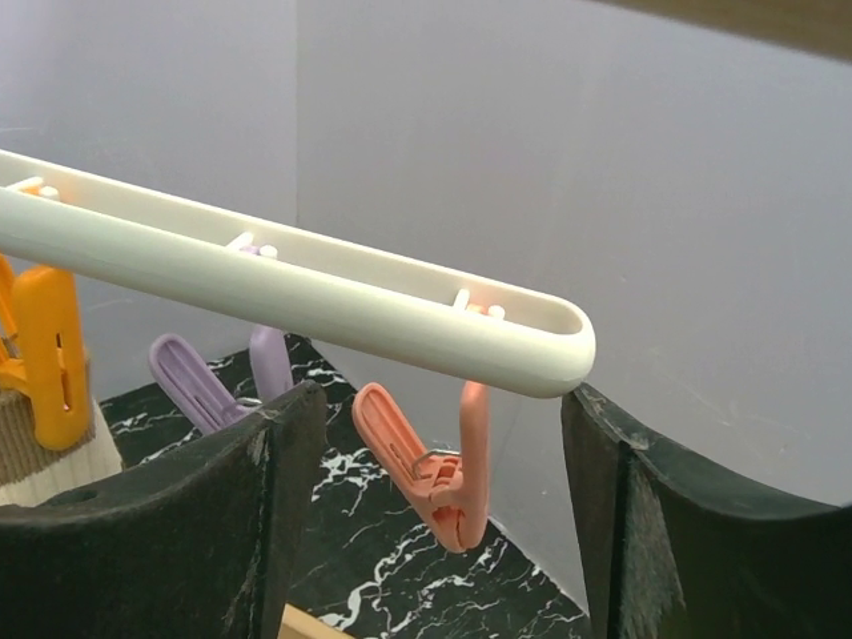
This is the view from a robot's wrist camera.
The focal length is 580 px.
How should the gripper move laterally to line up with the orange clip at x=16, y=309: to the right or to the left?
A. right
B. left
B

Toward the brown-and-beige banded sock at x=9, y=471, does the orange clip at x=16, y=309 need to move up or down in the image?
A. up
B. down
B

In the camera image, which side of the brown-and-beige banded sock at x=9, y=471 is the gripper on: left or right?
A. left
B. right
B

